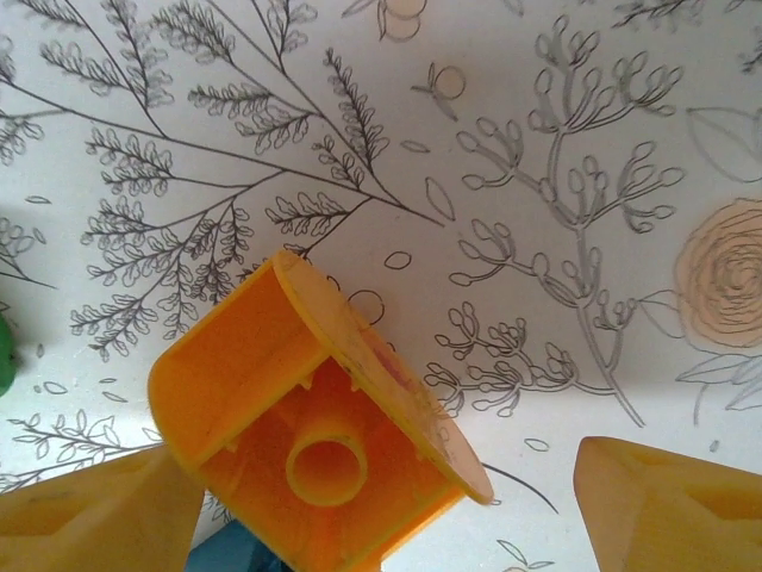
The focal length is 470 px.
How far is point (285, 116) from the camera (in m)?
0.10
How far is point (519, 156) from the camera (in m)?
0.11
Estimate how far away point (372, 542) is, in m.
0.08
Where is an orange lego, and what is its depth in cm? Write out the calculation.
Location: (283, 364)
Opposite edges: (206, 317), (405, 540)
Apparent size = sqrt((405 - 206)^2 + (540 - 317)^2) = 299 px
Real size ≈ 5.2 cm
Distance from the camera = focal length * real size / apparent size = 470 * 5.2 / 299 = 8.2 cm
